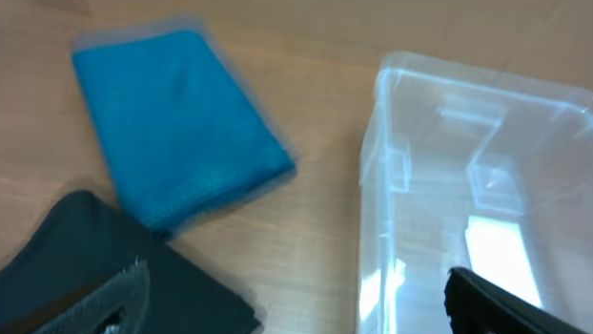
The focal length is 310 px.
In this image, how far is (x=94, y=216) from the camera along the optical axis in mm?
307

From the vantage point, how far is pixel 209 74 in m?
0.443

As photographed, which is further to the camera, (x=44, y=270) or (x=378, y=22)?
(x=378, y=22)

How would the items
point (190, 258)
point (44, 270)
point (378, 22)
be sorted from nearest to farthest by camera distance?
point (44, 270), point (190, 258), point (378, 22)

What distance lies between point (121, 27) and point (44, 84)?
7.48 inches

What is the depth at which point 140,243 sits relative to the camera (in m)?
0.302

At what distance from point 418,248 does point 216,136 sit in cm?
29.0

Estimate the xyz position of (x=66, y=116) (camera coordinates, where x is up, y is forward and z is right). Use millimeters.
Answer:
(73, 448, -337)

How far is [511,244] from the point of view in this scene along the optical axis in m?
0.411

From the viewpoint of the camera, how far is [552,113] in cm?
38.5

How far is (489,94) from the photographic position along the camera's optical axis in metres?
0.387

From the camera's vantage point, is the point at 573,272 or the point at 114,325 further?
the point at 573,272

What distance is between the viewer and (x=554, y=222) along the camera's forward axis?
0.404 m

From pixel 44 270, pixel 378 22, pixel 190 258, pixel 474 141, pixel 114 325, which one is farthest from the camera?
pixel 378 22

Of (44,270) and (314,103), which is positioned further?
(314,103)

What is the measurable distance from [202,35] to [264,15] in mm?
146

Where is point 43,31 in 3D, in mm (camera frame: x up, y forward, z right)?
(247, 556, -461)

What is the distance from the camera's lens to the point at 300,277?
0.353m

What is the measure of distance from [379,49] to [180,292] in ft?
1.779

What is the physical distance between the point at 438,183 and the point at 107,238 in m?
0.426

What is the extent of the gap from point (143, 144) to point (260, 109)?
7.76 inches

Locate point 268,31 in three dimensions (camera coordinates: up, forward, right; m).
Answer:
(0.264, 0.600, -0.055)

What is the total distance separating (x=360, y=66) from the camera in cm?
61.6
